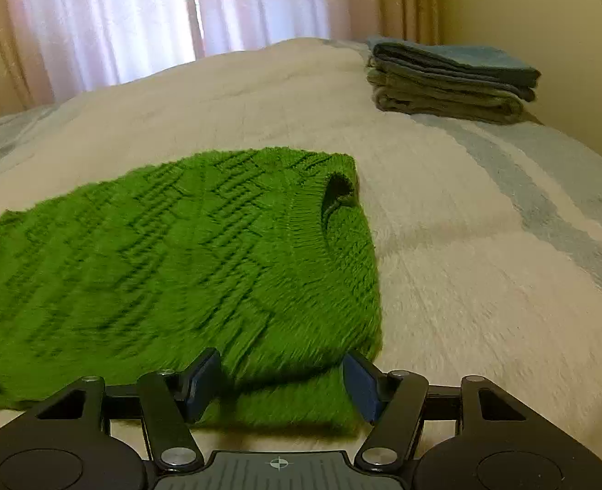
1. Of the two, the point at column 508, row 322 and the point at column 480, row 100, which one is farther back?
The point at column 480, row 100
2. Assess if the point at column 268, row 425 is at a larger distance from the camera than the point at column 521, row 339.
No
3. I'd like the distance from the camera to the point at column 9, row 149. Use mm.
~765 mm
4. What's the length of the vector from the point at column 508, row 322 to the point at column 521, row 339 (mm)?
~15 mm
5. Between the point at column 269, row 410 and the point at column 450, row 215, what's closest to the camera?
The point at column 269, row 410
